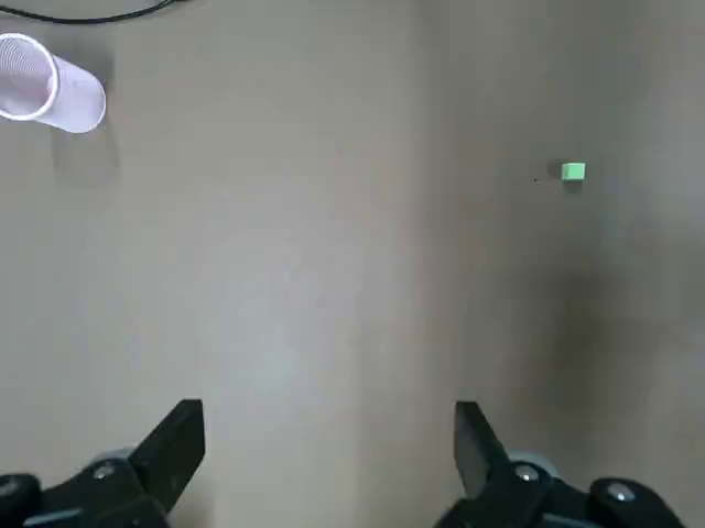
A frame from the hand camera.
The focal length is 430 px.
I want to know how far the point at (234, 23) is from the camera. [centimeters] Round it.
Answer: 56 centimeters
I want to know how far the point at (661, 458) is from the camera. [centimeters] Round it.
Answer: 60 centimeters
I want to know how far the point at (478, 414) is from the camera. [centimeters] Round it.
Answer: 13 centimeters
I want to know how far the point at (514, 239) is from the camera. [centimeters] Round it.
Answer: 57 centimeters
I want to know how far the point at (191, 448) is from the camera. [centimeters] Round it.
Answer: 13 centimeters
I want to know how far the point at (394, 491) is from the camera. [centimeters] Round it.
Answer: 62 centimeters
